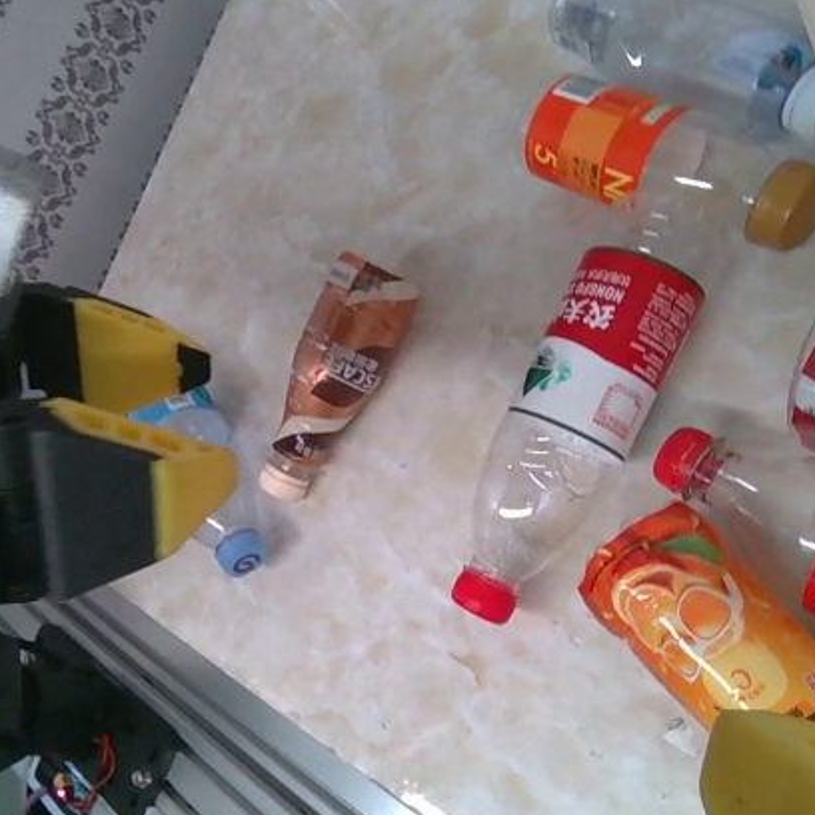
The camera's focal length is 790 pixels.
Input: Seen from the wrist camera, should the robot steer its gripper left or right to retreat from the orange pouch-like bottle at pixel [666, 584]?
Output: left
Input: Sweeping the gripper from the image's left edge toward its right edge, which object does it meet first, the orange pouch-like bottle at pixel [666, 584] or the red cap at pixel [480, 594]?
Output: the red cap
